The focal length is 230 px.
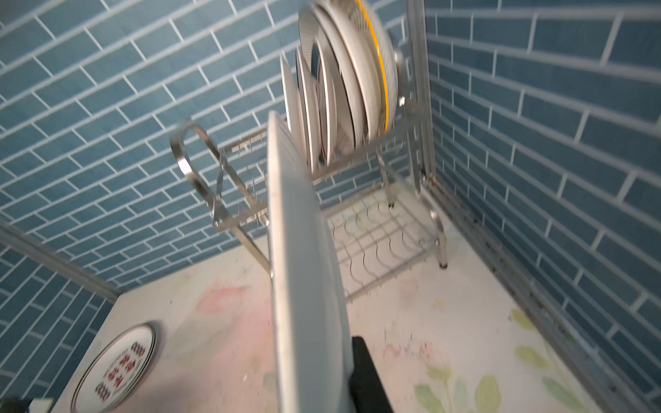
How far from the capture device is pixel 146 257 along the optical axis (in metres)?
0.79

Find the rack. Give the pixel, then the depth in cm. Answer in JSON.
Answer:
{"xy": [376, 229], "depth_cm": 63.5}

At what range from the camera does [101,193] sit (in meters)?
0.65

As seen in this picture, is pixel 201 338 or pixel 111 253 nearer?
pixel 201 338

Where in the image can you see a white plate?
(303,286)

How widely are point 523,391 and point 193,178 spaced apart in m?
0.54

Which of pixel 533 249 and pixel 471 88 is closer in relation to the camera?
pixel 533 249

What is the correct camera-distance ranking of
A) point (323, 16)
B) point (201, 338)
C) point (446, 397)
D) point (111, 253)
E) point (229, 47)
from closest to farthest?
point (323, 16) → point (446, 397) → point (229, 47) → point (201, 338) → point (111, 253)

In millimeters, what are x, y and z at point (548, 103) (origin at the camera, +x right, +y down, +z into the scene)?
(281, -135, 302)

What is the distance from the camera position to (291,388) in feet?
0.17

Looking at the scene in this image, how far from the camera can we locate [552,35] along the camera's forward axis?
26.9 cm

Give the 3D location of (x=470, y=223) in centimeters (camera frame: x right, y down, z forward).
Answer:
(33.0, 2.1, 55.7)

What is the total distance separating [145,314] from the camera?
0.72m

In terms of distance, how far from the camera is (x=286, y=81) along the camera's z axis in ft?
0.96

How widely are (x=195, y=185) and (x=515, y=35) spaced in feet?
1.55

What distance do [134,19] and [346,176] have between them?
22.63 inches

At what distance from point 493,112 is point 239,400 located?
69.2 cm

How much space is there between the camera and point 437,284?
0.48m

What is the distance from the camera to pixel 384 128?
32.5 centimetres
